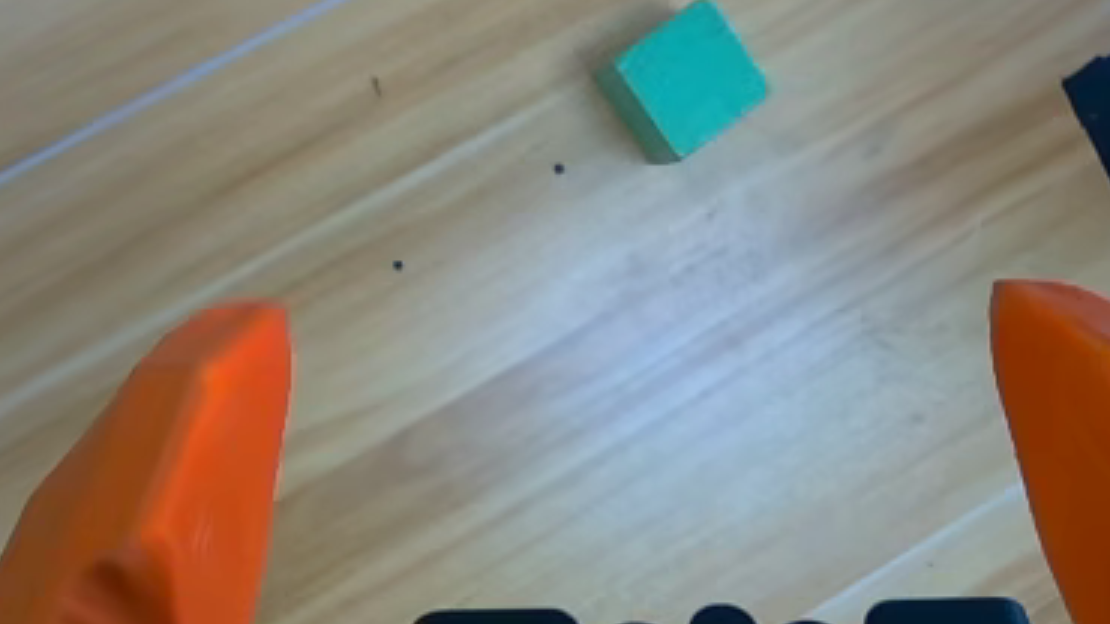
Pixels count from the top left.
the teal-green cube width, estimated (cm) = 4.5
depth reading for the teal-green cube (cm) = 39.1
